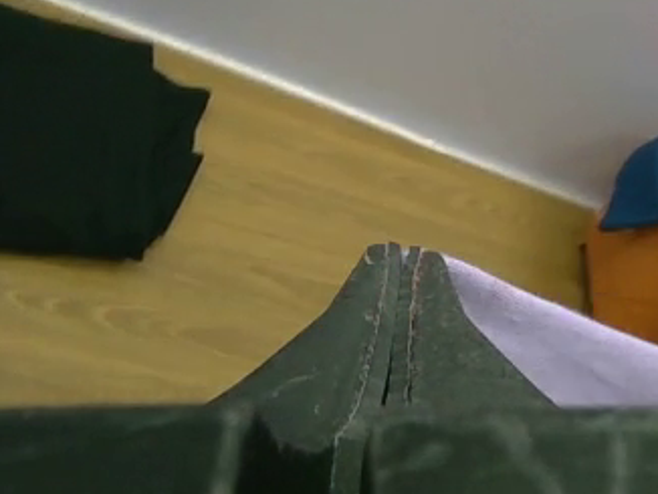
Q: If I drew a straight line from the point at (x=65, y=150) to the point at (x=27, y=351), how long would it be, in inches?
A: 6.4 inches
Q: Estimate the distance from the camera to the point at (x=214, y=140). Report lengths in inches.
A: 30.6 inches
Q: Less than 10 inches between the lens and the point at (x=134, y=132)?
A: Nope
Q: Depth-wise, which is further back, the point at (x=45, y=432) or the point at (x=77, y=271)?
A: The point at (x=77, y=271)
Q: In this picture, how far from the camera is the point at (x=65, y=150), in inches?
A: 26.0 inches
Q: Please report the distance between the lens and the point at (x=578, y=240). Report lengths in inches.
A: 37.3 inches
